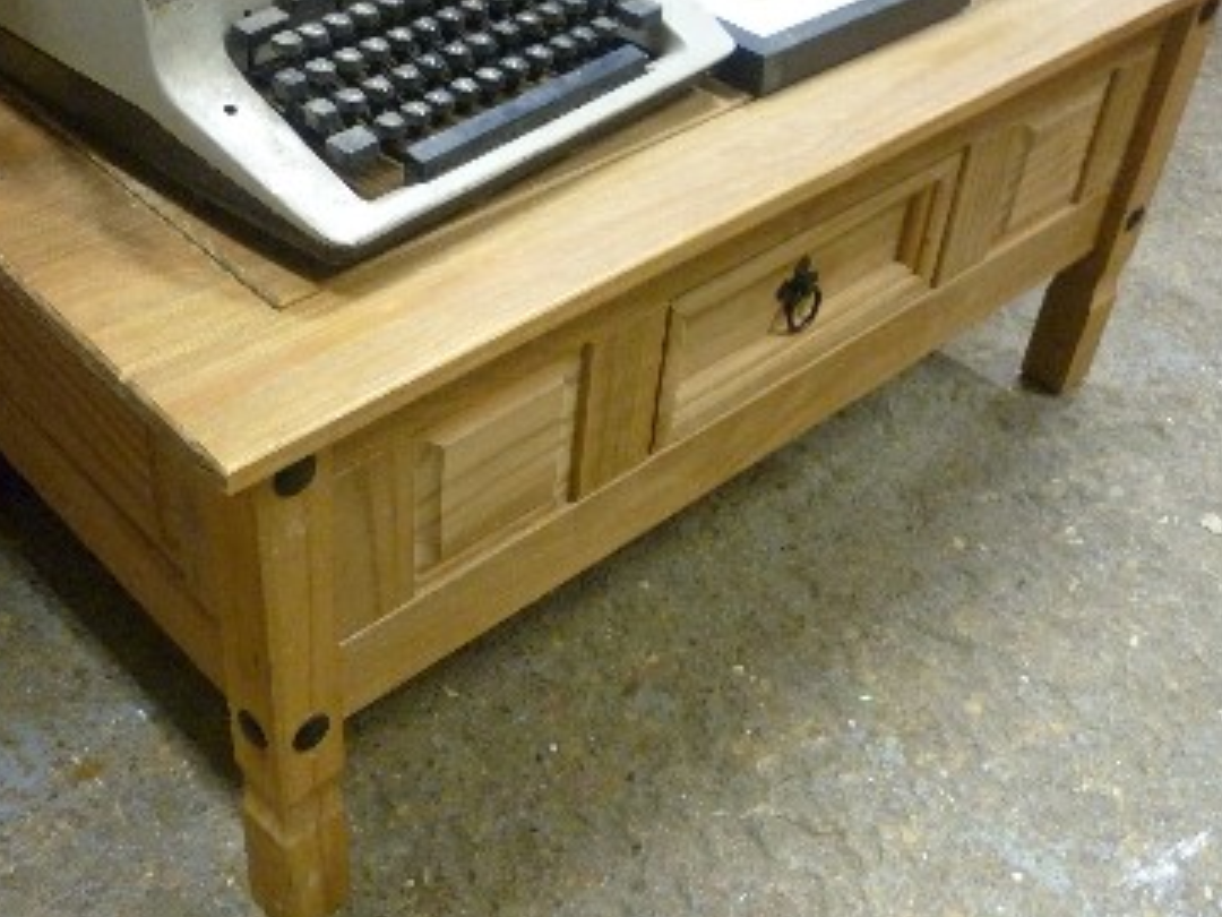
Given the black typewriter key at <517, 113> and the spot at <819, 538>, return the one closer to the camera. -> black typewriter key at <517, 113>
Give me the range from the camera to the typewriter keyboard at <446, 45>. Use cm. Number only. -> 135.9
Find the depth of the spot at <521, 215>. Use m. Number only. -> 1.359
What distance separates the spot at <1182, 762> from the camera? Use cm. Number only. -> 166.0
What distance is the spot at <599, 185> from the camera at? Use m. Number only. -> 1.386
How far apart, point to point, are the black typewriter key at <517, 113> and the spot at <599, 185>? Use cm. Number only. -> 6.5
